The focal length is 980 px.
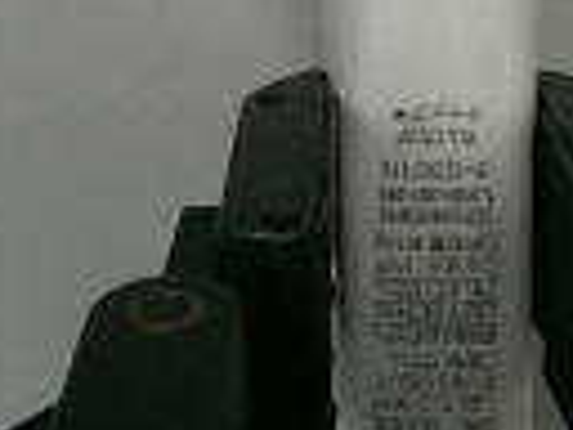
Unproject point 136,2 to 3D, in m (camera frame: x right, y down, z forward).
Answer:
(-0.020, -0.028, 0.128)

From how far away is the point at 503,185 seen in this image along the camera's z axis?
0.09 metres

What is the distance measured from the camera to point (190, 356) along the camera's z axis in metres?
0.07

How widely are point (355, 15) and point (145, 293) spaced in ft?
0.11

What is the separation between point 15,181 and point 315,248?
0.07 metres

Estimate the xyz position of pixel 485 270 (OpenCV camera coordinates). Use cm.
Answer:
(1.8, 0.5, 9.0)

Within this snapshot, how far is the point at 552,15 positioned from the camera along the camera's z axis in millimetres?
123

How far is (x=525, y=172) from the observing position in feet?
0.30

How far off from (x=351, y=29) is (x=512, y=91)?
0.053 feet

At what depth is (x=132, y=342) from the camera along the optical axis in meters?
0.07

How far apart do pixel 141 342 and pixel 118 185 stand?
0.202 ft

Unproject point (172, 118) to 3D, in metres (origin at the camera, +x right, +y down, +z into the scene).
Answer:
(-0.015, -0.013, 0.126)

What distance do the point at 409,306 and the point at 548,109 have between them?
2.3cm

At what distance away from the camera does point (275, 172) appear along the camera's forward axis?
0.08m

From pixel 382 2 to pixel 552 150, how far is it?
0.02 metres

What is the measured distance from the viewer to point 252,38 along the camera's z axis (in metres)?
0.13

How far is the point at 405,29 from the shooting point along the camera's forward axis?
0.09 meters

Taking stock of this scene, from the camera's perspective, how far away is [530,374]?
0.10 m
